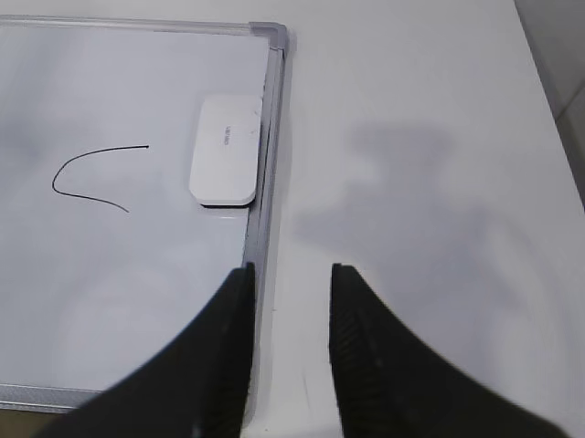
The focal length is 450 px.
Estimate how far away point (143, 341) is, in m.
0.360
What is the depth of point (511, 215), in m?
0.434
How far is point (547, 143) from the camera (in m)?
0.478
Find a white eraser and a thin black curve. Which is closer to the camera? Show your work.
White eraser: pixel (224, 166), depth ~ 41.3 cm
Thin black curve: pixel (144, 146), depth ~ 46.4 cm
Compare the depths: 41.3 < 46.4
Closer to the camera: white eraser
